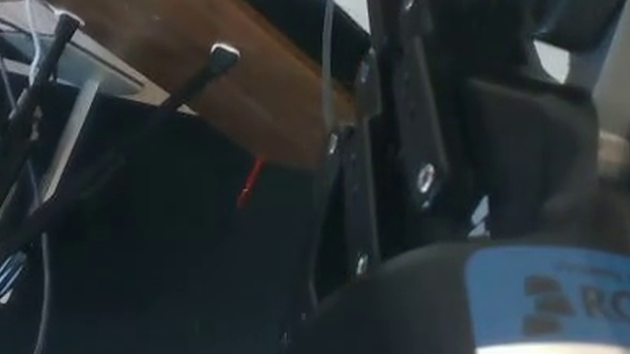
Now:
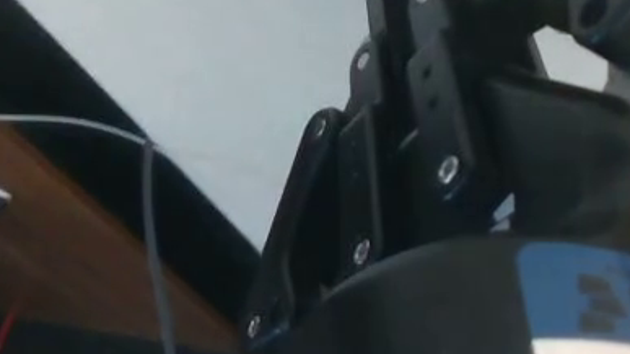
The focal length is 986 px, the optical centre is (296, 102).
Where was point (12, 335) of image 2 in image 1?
[259, 176]
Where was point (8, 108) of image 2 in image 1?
out of view
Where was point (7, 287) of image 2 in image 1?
[251, 134]
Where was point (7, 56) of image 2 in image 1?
out of view
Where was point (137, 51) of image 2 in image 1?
out of view
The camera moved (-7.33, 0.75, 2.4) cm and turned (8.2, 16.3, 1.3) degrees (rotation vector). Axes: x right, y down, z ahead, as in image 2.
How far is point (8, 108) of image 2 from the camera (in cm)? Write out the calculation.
Match in image 1: out of view, so can't triangulate
Depth: about 79.7 cm
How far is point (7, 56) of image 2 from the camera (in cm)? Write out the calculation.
Match in image 1: out of view, so can't triangulate
Depth: about 71.9 cm
